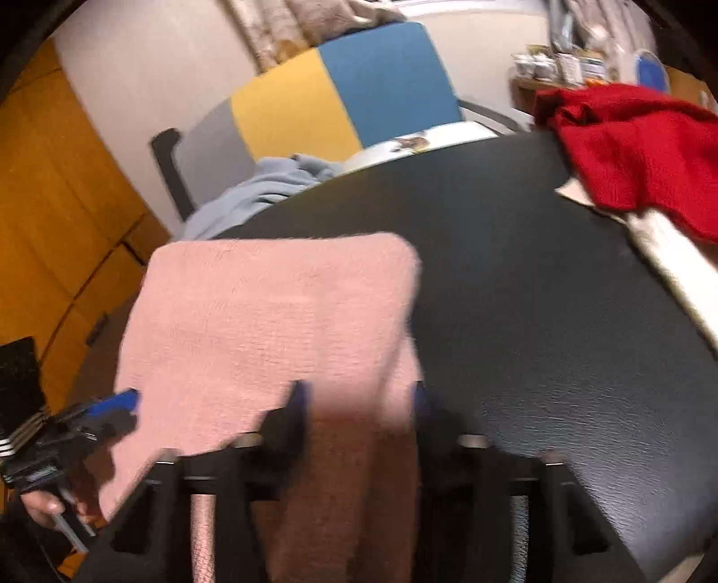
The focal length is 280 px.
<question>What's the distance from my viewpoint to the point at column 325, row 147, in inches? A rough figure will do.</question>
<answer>33 inches</answer>
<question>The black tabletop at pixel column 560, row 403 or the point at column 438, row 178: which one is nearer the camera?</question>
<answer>the black tabletop at pixel column 560, row 403</answer>
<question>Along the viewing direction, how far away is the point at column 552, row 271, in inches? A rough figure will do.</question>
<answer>6 inches</answer>
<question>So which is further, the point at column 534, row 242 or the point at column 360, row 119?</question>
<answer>the point at column 360, row 119</answer>
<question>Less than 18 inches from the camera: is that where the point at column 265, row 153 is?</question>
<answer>nope</answer>
